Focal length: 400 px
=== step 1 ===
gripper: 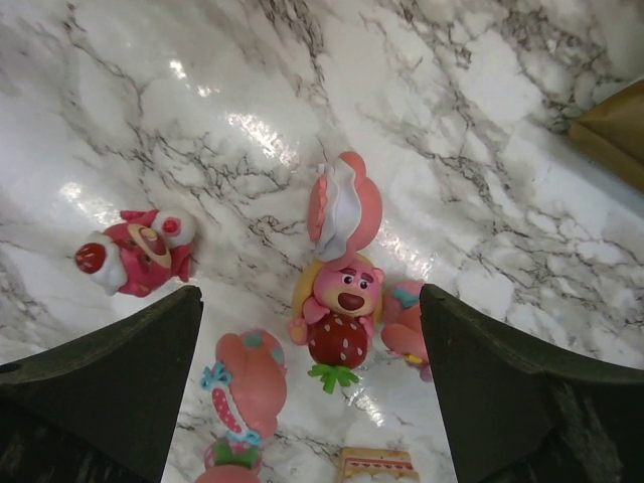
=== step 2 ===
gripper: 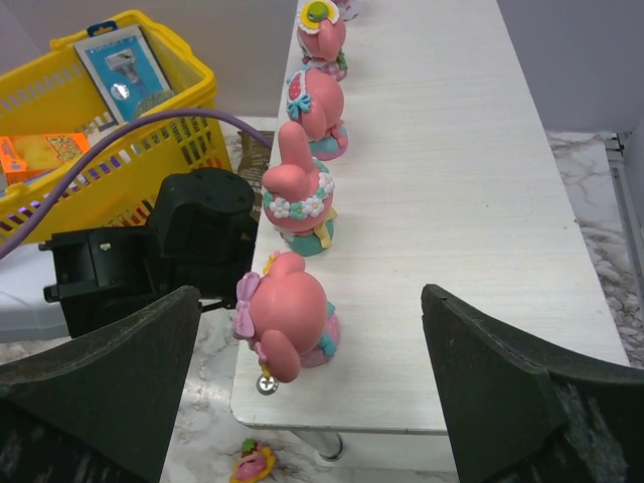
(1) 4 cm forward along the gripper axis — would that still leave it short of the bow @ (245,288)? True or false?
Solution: False.
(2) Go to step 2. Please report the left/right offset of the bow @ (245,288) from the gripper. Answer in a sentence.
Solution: My estimate is 3.0 cm to the left.
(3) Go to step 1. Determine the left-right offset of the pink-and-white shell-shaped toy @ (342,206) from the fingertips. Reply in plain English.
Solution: 1.5 cm to the right to line up with the pink-and-white shell-shaped toy @ (342,206).
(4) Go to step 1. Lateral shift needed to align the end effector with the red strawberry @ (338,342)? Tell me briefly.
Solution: Roughly 1.3 cm to the right.
